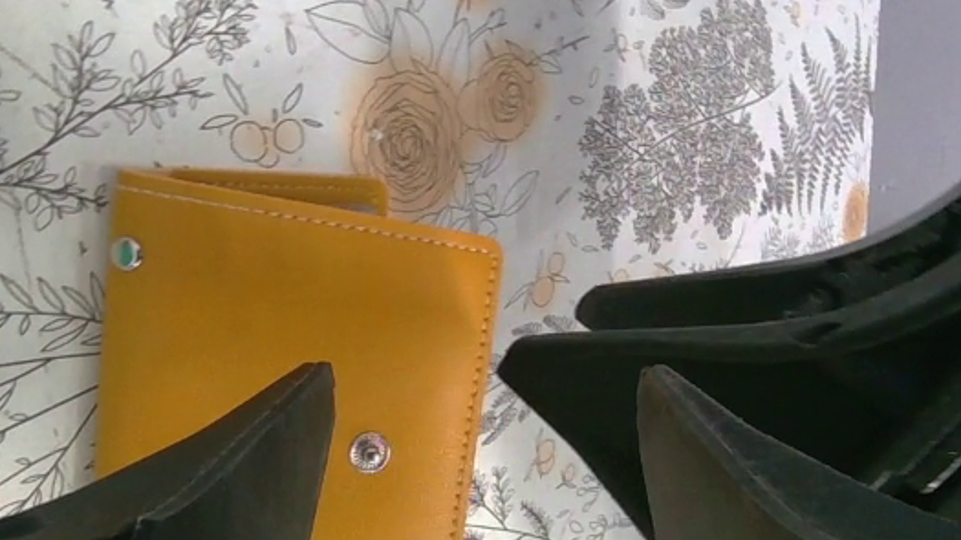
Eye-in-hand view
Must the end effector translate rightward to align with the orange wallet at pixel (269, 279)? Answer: No.
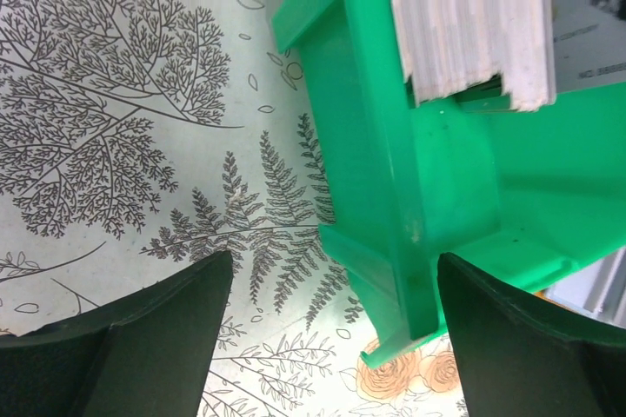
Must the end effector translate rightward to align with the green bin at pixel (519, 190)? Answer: Yes.
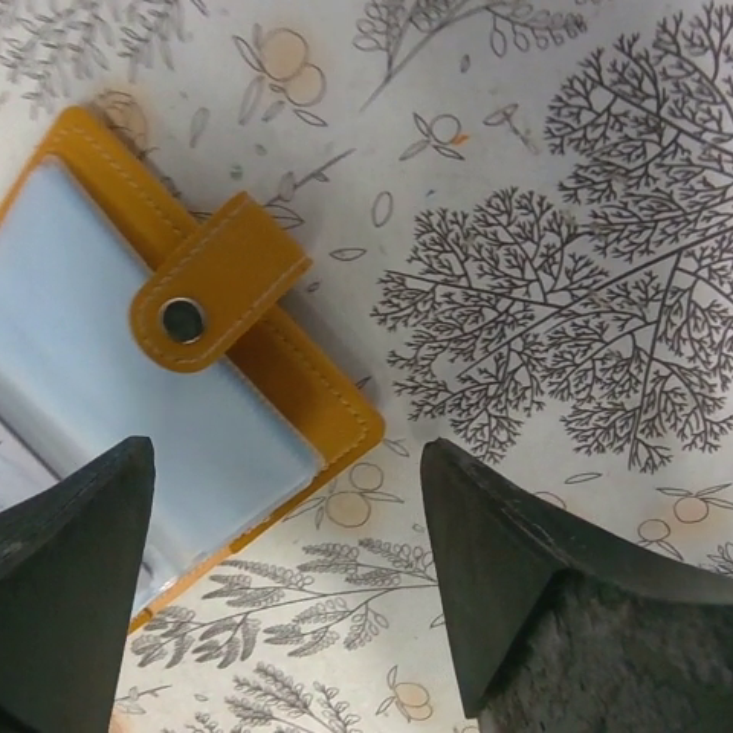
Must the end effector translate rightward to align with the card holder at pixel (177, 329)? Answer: No.
